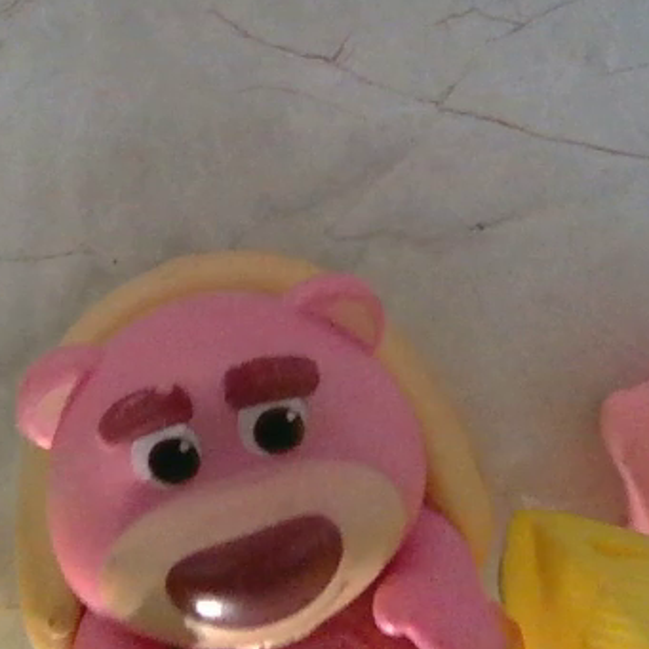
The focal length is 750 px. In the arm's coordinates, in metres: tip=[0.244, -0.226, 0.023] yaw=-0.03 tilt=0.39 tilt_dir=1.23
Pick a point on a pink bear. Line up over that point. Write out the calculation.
Pink bear: pixel (257, 560)
Where the gripper would land: (242, 551)
Offset right in the picture: about -0.002 m
Offset up in the picture: about 0.013 m
Picture right, in the arm's axes = (cos(yaw), sin(yaw)) = (cos(-0.03), sin(-0.03)) = (1.000, -0.030)
Picture up, in the arm's axes = (-sin(yaw), cos(yaw)) = (0.030, 1.000)
Move = offset right * picture right + offset up * picture up = -0.002 * (1.000, -0.030) + 0.013 * (0.030, 1.000) = (-0.002, 0.013) m
Goal = tip + move = (0.244, -0.226) + (-0.002, 0.013) = (0.242, -0.213) m
Length of the move = sqrt((-0.002)^2 + 0.013^2) = 0.013 m
Lined up before the move (within 0.02 m)? 0.013 < 0.02, so yes
